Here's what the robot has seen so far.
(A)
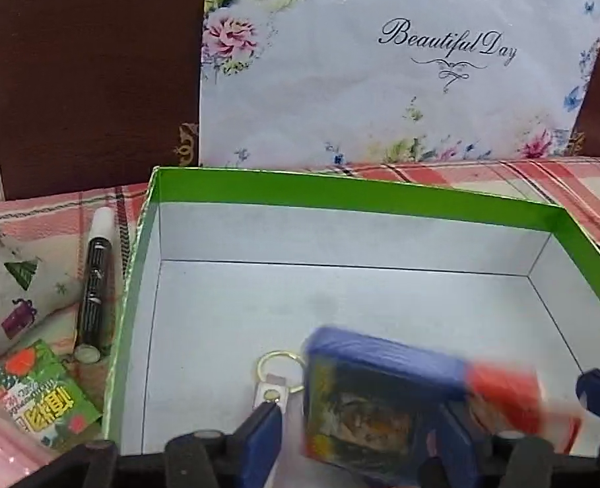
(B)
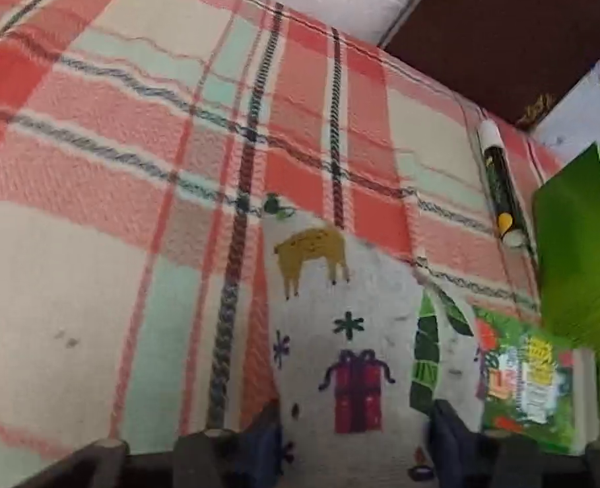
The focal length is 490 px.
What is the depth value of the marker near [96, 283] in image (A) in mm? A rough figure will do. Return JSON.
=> {"estimate_mm": 277}
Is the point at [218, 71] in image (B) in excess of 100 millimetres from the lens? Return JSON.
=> {"estimate": true}
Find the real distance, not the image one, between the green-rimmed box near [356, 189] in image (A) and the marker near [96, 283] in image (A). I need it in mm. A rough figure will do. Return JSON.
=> {"estimate_mm": 165}
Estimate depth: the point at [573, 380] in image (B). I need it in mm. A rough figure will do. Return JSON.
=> {"estimate_mm": 205}
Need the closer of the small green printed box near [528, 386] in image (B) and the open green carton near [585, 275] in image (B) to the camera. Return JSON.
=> {"estimate": "small green printed box"}
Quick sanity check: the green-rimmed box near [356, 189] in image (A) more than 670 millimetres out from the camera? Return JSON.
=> {"estimate": false}
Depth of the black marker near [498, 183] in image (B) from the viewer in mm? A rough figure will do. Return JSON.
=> {"estimate_mm": 323}
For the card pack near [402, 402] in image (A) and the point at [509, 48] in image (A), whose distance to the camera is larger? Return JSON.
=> {"estimate": "point at [509, 48] in image (A)"}
